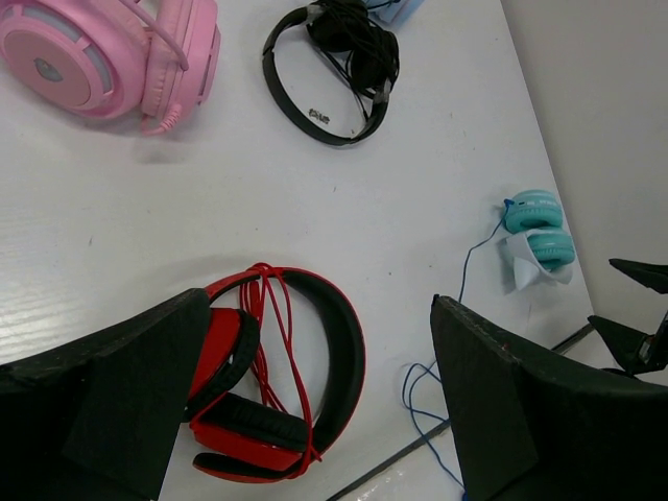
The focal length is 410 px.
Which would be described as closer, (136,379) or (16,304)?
(136,379)

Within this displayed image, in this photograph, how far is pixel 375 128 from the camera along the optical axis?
476mm

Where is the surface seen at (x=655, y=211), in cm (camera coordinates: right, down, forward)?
(55.1, -7.3, 69.3)

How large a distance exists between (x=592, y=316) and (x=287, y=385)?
1.400 feet

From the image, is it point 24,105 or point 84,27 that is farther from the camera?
point 24,105

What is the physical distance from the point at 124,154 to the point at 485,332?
1.084 ft

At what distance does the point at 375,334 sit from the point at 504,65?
2.032 ft

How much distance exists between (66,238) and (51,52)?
4.93 inches

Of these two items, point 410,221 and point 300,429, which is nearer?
point 300,429

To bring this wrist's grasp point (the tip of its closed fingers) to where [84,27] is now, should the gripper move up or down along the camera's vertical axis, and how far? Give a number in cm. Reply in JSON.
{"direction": "up", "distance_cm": 15.3}

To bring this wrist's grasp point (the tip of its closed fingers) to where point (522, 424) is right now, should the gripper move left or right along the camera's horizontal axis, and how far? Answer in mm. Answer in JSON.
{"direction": "right", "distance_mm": 42}

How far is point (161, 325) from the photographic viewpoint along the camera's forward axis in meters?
0.112

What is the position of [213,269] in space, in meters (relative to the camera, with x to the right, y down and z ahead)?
(-0.106, 0.014, 0.361)

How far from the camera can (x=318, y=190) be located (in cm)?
44.9

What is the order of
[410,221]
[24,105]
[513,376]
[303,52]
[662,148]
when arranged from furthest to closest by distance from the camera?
[662,148], [410,221], [303,52], [24,105], [513,376]

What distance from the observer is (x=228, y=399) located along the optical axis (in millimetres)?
282

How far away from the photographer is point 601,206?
756 millimetres

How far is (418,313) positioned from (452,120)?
318 mm

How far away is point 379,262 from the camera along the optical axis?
480 millimetres

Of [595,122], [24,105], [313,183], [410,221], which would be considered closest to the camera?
[24,105]

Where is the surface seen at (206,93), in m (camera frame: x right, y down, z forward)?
(-0.101, -0.127, 0.322)

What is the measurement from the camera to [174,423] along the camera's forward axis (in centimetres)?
12.2

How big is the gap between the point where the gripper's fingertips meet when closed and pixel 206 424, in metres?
0.176

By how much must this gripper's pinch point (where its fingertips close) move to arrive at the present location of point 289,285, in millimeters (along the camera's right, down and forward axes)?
(-34, 12, 223)

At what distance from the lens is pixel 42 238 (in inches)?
11.46

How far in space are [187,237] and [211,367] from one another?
0.135 metres

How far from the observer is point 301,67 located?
47.0 centimetres
